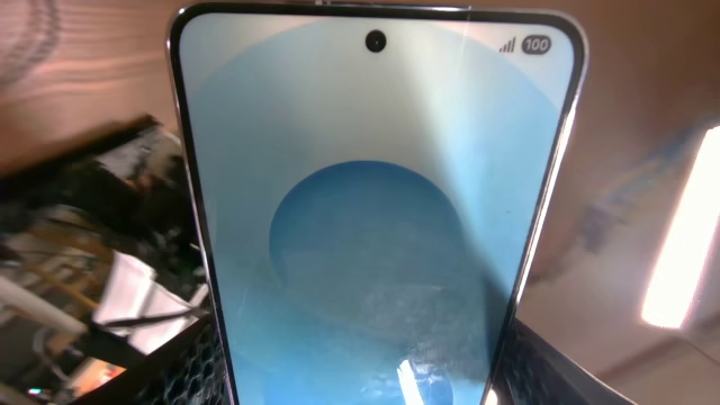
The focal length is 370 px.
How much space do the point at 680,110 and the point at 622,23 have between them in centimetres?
20.7

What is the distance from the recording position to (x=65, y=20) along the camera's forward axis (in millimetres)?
310

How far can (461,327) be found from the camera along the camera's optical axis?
8.6 cm

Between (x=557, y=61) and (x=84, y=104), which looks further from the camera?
(x=84, y=104)

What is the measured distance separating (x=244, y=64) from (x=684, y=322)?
6.084ft

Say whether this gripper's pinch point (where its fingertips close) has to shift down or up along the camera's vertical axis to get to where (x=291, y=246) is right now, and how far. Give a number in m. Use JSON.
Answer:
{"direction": "up", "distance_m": 0.024}

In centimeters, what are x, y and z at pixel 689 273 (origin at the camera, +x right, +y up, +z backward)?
(127.6, -27.3, -140.4)

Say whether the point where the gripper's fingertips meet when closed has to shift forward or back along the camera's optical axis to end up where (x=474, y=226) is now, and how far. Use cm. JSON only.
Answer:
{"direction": "back", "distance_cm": 2.0}

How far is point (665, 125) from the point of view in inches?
27.56

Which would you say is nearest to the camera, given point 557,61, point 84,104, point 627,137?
point 557,61

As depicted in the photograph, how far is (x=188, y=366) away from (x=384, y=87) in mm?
66

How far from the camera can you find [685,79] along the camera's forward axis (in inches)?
26.04

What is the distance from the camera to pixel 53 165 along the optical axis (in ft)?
1.319

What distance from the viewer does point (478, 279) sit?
0.264 feet

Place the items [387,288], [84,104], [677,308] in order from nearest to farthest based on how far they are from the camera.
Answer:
[387,288], [84,104], [677,308]

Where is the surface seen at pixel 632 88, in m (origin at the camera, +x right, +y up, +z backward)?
(0.512, 0.218, -0.680)

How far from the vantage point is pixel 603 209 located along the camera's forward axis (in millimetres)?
1917

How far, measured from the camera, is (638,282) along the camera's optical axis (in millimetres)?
1882

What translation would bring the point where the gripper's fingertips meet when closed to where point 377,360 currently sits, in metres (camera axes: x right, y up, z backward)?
(0.005, -0.006, 0.004)

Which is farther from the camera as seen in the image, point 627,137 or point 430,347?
point 627,137

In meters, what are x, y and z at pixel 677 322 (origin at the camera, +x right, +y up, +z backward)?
(1.191, -0.446, -1.356)

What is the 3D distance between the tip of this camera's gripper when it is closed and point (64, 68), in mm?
404

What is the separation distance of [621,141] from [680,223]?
119.1 centimetres

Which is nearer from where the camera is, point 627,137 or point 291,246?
point 291,246

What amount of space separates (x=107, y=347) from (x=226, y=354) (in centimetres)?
59.1

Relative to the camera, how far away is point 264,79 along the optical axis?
6.5 centimetres

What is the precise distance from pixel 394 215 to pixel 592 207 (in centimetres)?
221.6
